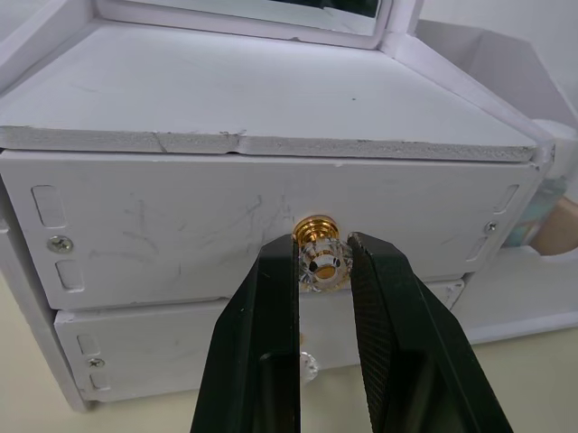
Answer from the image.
How far away does pixel 49,271 sit from the point where this was shot? Answer in a sentence.
The camera's distance to pixel 49,271 comes out to 8.9 cm.

Distance of pixel 49,133 from the lens? Answer in a sentence.
Looking through the camera, pixel 49,133 is about 7.1 cm away.

For this image, determine the depth of pixel 72,376. Answer in a sentence.
The distance from the camera to pixel 72,376 is 11.5 cm.

hey which is further back, pixel 41,207 or pixel 498,216
Answer in a sentence.
Of pixel 41,207 and pixel 498,216, the more remote from the camera is pixel 498,216.

